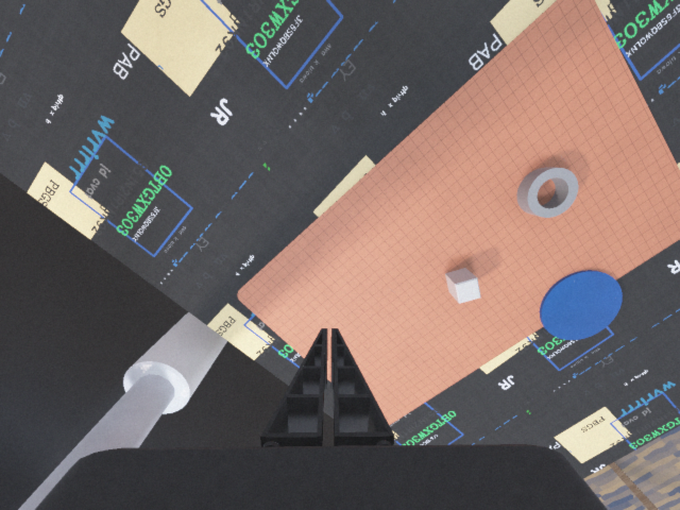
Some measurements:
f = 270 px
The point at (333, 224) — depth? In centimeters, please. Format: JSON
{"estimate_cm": 32.1}
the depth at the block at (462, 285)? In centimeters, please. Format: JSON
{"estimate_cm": 30.6}
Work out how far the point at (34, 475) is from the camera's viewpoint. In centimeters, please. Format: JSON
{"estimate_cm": 32.7}
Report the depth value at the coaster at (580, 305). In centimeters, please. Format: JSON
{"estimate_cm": 34.6}
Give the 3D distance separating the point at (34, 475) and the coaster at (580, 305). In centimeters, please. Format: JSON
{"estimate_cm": 69.9}
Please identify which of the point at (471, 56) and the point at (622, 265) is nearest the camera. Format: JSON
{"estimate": "point at (471, 56)"}
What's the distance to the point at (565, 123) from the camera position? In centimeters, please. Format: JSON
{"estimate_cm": 28.5}
